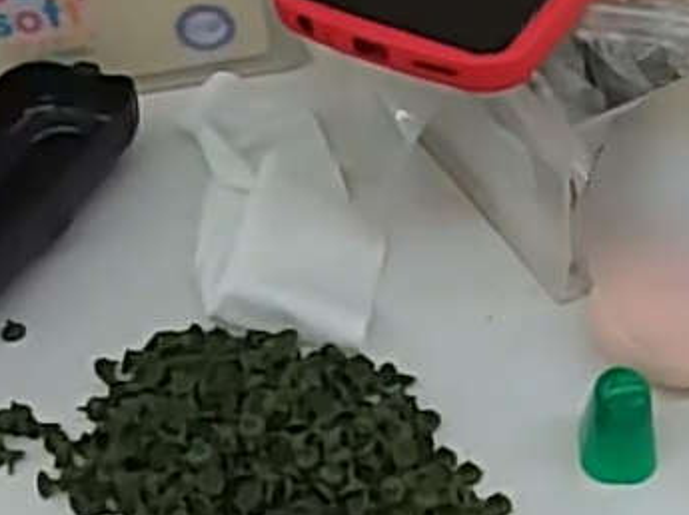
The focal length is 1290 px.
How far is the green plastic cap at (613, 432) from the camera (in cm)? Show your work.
Edges: (617, 366), (617, 485)
Real span ≈ 3.1 cm
Apparent span = 485 - 366 = 119 px
Distance = focal length × real span / apparent span = 1290 × 3.1 / 119 = 33.6 cm
